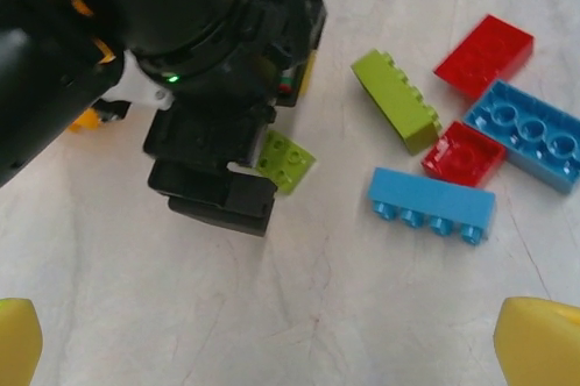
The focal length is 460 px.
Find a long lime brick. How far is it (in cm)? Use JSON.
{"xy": [395, 99], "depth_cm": 27.0}
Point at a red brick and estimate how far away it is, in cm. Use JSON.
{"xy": [485, 56], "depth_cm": 26.5}
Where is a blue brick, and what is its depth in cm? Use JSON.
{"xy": [539, 133], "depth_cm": 24.3}
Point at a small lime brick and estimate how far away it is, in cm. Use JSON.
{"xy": [285, 158], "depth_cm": 31.5}
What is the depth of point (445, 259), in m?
0.256
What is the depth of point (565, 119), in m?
0.234
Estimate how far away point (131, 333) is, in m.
0.333
